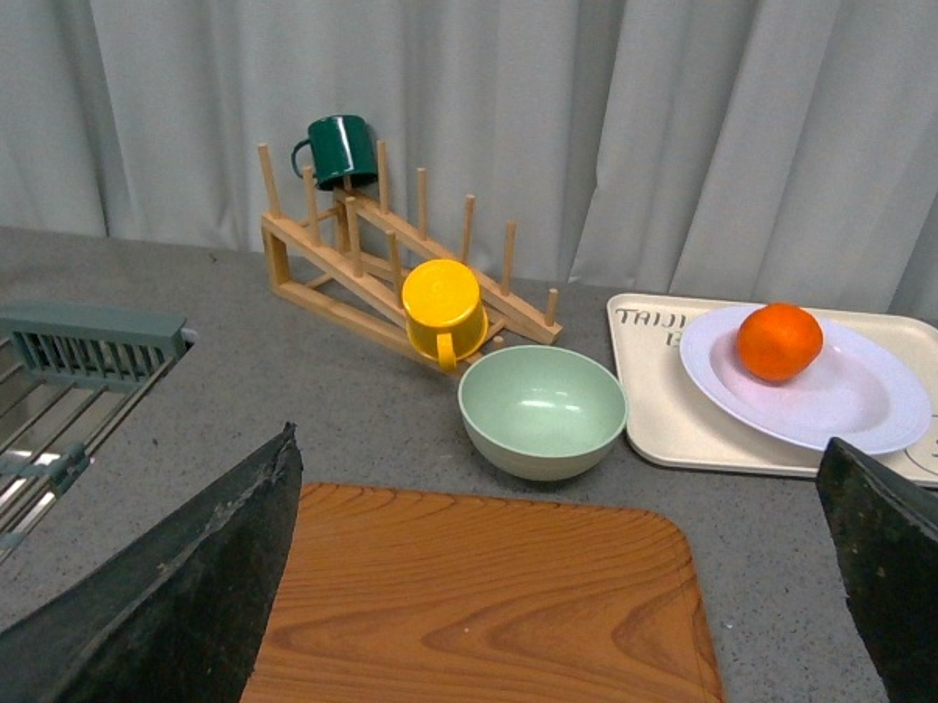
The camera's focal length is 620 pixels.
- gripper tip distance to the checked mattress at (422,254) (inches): can't see any checked mattress
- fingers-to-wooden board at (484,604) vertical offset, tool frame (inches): down 10.6
